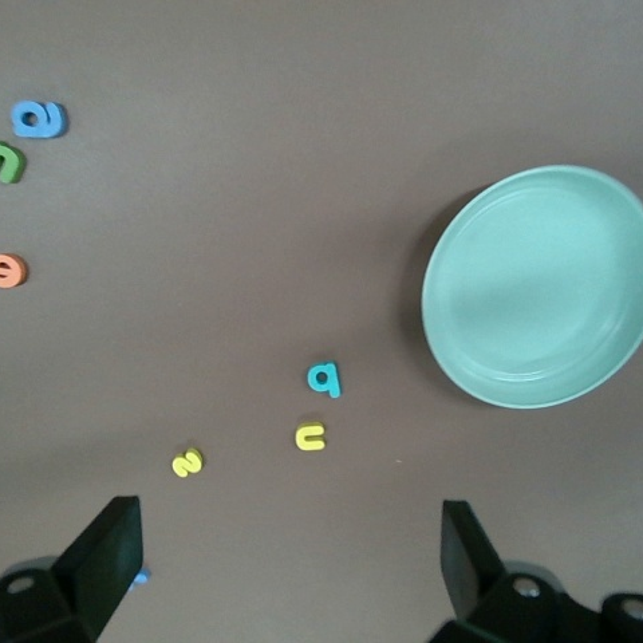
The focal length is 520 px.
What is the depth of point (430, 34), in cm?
37.4
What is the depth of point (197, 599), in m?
0.500
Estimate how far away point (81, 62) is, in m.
0.362
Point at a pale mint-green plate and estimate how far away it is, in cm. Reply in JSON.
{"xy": [543, 288], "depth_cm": 43.3}
